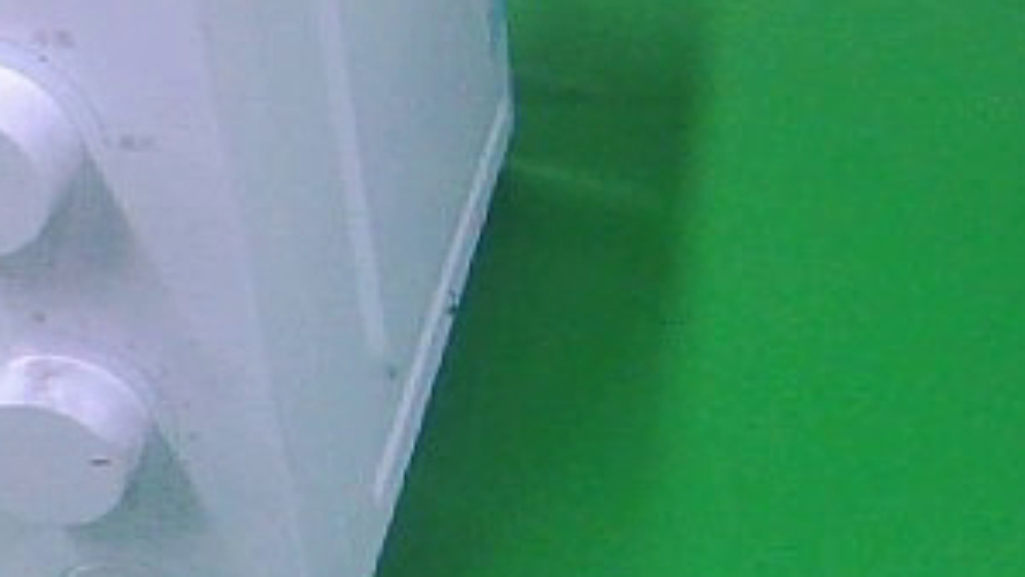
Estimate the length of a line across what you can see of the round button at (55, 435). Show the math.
Actual size ≈ 3.8 cm
Endpoints: (15, 516), (91, 365)
Size in pixels = √((91 - 15)² + (516 - 365)²) = 169 px
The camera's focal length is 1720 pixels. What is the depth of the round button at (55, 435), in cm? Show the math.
Distance = focal length × actual size / size in pixels = 1720 × 3.8 / 169 = 38.7 cm
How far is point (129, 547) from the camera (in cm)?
40.7
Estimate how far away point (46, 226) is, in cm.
35.5
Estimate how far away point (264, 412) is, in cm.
38.4
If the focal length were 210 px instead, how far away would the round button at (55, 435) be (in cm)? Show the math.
Distance = focal length × actual size / size in pixels = 210 × 3.8 / 169 = 4.7 cm
